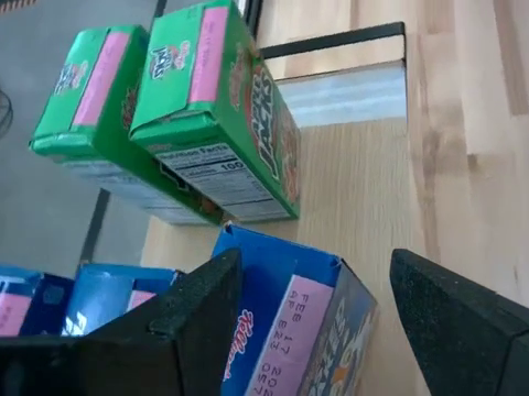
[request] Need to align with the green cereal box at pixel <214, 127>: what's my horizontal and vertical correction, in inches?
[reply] 1.5 in left / 1.4 in up
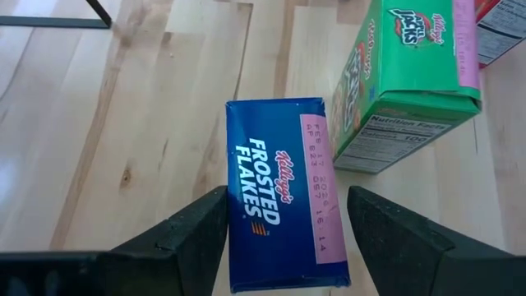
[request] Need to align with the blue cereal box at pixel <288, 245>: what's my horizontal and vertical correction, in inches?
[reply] 0.1 in left / 0.2 in down
